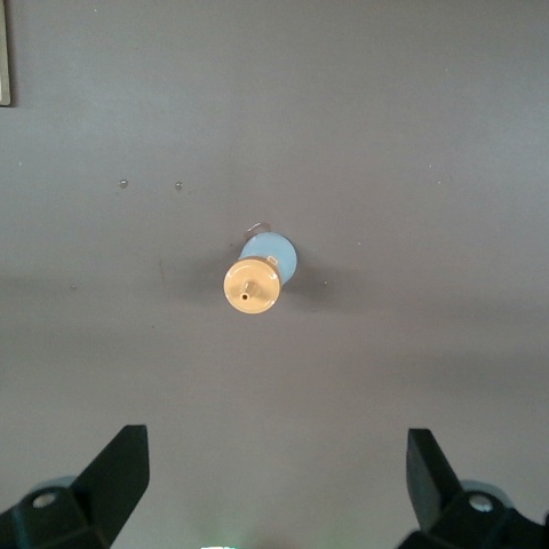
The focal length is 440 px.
Projected onto the approach axis, the distance from the fingertips to the sauce at (x=256, y=278) comes to 254 mm.
In its own frame, the gripper should go toward the sauce at (x=256, y=278) by 37 mm left and 29 mm up.
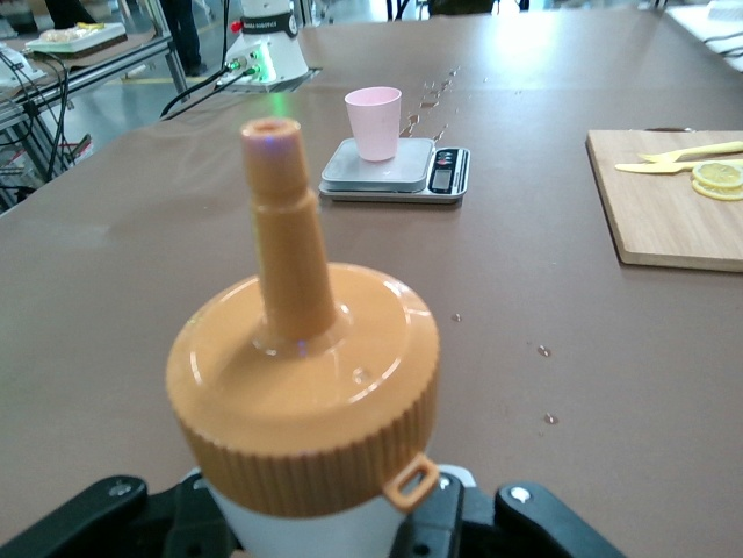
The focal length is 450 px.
In its own frame, the gripper should go toward the orange cap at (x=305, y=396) by 2 mm left and 50 mm up.
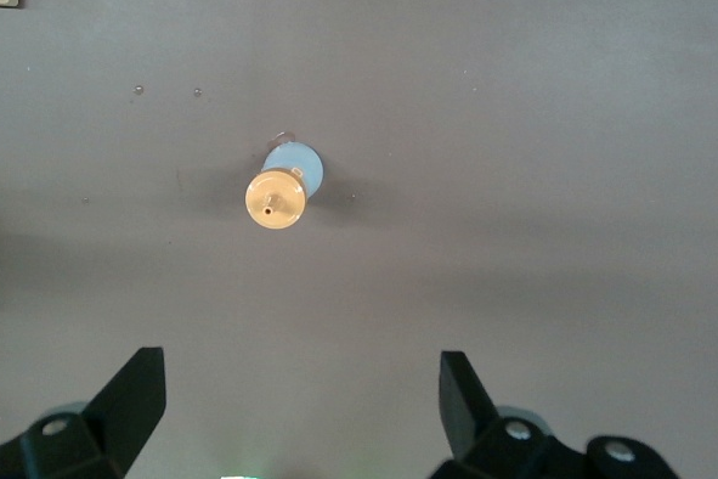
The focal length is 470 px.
In its own frame, the gripper should go toward the sauce at (x=280, y=193) by 37 mm left and 27 mm up.
